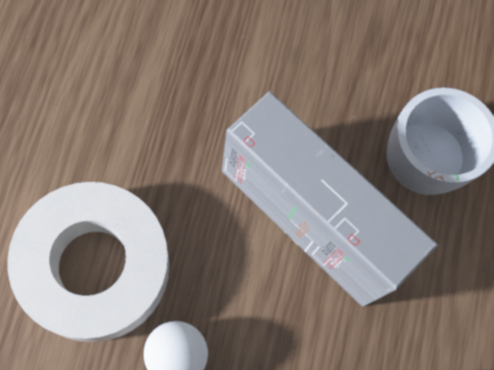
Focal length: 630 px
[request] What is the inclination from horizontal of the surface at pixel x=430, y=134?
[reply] Approximately 0°.
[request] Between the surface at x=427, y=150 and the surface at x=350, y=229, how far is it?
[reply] Approximately 85 mm.
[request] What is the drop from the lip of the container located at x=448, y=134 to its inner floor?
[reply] Approximately 25 mm.
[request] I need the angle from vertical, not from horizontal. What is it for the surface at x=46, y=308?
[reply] Approximately 90°.
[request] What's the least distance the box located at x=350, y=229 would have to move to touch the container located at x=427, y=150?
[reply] Approximately 28 mm.
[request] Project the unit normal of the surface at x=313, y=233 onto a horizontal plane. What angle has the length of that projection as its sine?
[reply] Approximately 90°.
